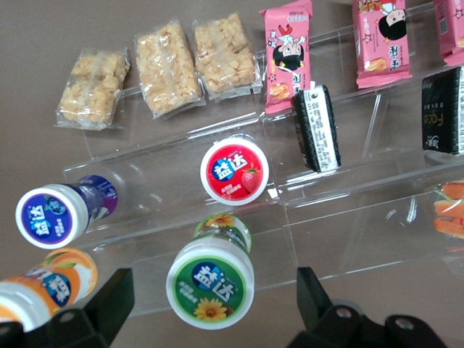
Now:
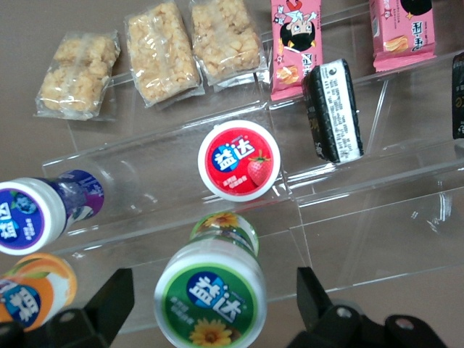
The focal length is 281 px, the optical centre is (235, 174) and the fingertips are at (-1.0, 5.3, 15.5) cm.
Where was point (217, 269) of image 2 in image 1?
[215, 260]
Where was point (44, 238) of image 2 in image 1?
[72, 235]
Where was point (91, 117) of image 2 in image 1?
[105, 127]
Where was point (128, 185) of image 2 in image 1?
[138, 188]
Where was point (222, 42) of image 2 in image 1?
[221, 61]
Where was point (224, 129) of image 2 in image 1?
[222, 146]
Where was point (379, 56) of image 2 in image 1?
[361, 74]
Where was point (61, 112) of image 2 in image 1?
[78, 123]
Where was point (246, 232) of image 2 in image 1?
[240, 231]
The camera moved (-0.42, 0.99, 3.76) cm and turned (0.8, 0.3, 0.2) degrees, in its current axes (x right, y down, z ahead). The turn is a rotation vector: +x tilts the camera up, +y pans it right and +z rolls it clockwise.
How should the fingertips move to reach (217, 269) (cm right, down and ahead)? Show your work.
Match in image 1: (215, 260)
Lens distortion: small
With the camera's turn undone = (215, 260) rotated by (-0.8, -0.3, -0.2) degrees = (214, 264)
Shift in y = 264 - 269 = -5 px, too small to triangulate
Depth ≈ 12.8 cm
Right of the camera = (x - centre x) * depth / focal length = (217 - 235) * 12.8 / 281 = -0.8 cm
Down from the camera = (y - centre y) * depth / focal length = (269 - 174) * 12.8 / 281 = 4.3 cm
From the fingertips = (right, down, depth) - fingertips = (-0.8, 4.3, 12.8) - (-1.0, 5.3, 15.5) = (0.2, -1.0, -2.7) cm
Would the fingertips close on that exact spot? maybe
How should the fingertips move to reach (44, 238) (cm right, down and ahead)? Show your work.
Match in image 1: (72, 235)
Lens distortion: small
With the camera's turn undone = (72, 235) rotated by (-0.8, -0.3, -0.2) degrees = (70, 240)
Shift in x = 70 - 44 = 26 px
Pixels from centre = 70 - 235 = -165 px
Depth = (focal length * move right - pixels from centre * move ahead) / shift = (281 * (-0.42) - (-165) * 3.76) / 26 = (-118.02 - (-620.4)) / 26 = 502.38 / 26 = 19.3 cm
Right of the camera ≈ -13.3 cm
Down from the camera ≈ 4.5 cm
From the fingertips = (right, down, depth) - fingertips = (-13.3, 4.5, 19.3) - (-1.0, 5.3, 15.5) = (-12.3, -0.8, 3.8) cm
Would the fingertips close on that exact spot? no
